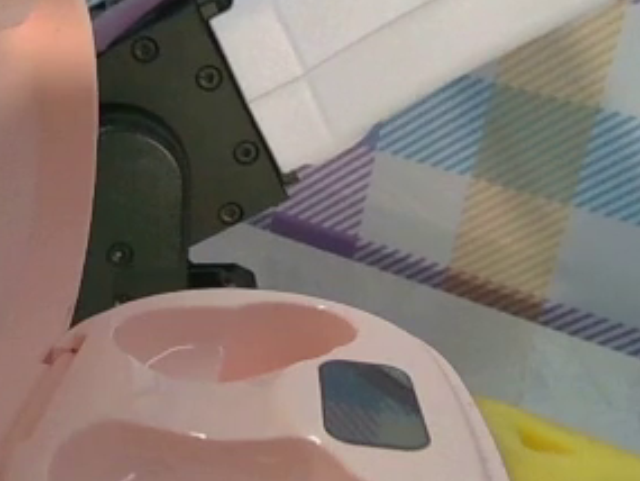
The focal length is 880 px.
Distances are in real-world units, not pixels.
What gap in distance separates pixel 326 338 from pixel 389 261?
75.5 centimetres

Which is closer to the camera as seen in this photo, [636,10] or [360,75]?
[360,75]

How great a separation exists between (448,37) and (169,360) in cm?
15.8

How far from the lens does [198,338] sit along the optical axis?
3.70 inches

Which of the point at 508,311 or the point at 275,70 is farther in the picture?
the point at 508,311

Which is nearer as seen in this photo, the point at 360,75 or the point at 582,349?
the point at 360,75

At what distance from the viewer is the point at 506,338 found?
69.9 centimetres

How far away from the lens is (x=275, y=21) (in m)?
0.211

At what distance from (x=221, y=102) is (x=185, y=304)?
5.03 inches

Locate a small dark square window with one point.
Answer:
[371, 403]

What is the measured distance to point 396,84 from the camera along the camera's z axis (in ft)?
0.745

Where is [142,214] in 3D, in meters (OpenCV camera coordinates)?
(-0.043, -0.006, 0.210)

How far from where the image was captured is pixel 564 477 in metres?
0.074

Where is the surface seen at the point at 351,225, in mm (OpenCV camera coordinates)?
(29, -15, 851)

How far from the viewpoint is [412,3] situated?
0.723ft

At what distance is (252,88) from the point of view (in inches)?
8.53

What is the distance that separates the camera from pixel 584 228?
0.773 meters

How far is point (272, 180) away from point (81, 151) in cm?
13.5
